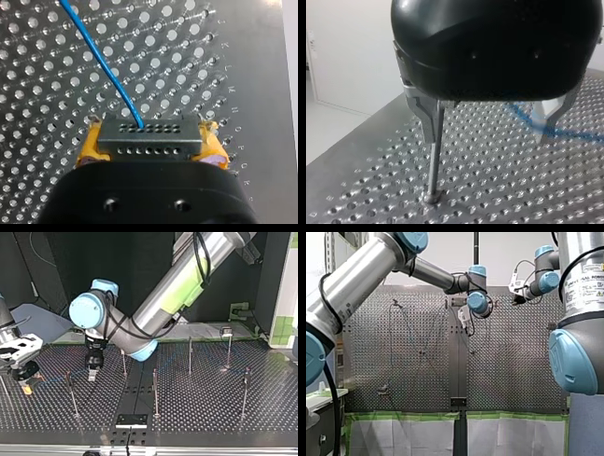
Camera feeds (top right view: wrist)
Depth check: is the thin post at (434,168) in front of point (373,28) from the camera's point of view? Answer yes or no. Yes.
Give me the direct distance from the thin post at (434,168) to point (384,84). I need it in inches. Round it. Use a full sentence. The 3D distance between the thin post at (434,168) and point (384,84) comes to 50 inches.
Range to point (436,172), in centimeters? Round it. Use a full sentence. From the lens, point (436,172) is about 26 centimeters away.
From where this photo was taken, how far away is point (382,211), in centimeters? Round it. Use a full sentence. From where the picture was taken, point (382,211) is about 26 centimeters away.
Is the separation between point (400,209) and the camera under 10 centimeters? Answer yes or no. No.
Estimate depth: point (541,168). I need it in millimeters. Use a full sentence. Point (541,168) has a depth from the camera of 330 millimeters.
